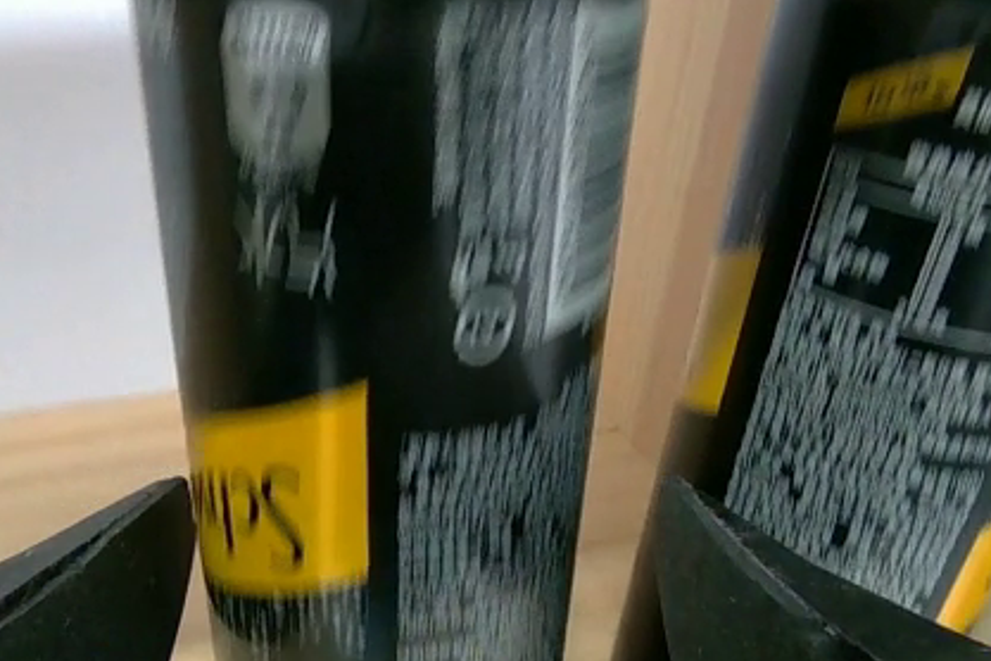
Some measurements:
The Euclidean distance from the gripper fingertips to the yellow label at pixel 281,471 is 4 cm.
